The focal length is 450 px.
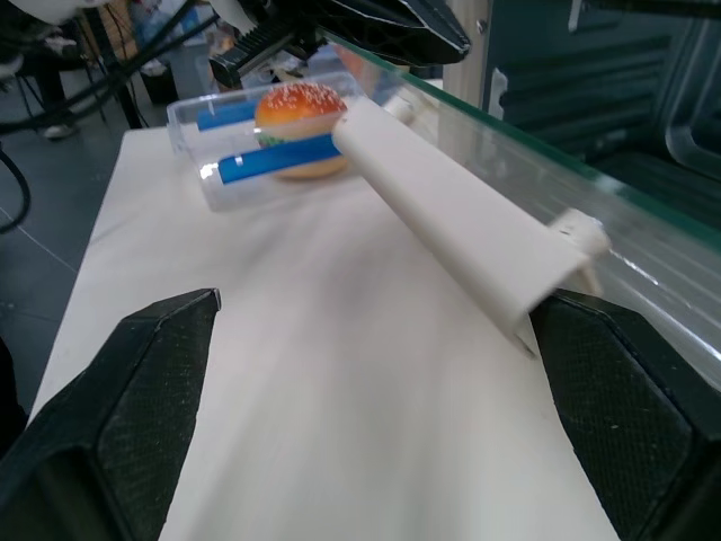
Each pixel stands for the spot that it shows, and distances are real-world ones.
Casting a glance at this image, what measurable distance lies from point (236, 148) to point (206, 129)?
0.331 feet

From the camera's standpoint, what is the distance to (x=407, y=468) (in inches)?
7.62

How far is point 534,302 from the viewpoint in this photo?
0.286 ft

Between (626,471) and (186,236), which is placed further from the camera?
(186,236)

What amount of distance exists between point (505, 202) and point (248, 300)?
8.65 inches

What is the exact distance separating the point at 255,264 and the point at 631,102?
29.4 cm

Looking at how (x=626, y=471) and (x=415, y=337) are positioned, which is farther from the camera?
(x=415, y=337)

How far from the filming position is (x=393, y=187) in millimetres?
134

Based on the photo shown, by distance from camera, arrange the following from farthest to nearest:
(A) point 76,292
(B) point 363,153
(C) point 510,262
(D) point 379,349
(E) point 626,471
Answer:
(A) point 76,292 > (D) point 379,349 > (B) point 363,153 > (C) point 510,262 > (E) point 626,471

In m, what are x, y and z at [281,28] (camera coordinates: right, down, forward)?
(-0.032, -0.103, 0.190)

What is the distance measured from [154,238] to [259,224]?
87 mm

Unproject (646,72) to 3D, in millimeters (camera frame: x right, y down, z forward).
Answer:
(202, -136, 307)

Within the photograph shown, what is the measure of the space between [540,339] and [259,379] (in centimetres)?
17.8

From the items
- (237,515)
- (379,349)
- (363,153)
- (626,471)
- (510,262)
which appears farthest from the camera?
(379,349)

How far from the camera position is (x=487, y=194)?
0.365 feet

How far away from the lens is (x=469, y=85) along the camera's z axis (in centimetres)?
25.8

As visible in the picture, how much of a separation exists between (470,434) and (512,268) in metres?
0.136

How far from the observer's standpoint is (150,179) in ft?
1.497

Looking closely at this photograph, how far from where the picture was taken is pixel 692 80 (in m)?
0.316

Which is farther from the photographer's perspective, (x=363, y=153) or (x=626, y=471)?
(x=363, y=153)

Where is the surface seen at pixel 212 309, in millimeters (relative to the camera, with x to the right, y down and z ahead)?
(-31, 9, 97)

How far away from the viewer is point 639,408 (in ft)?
0.207

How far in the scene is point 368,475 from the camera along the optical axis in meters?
0.193
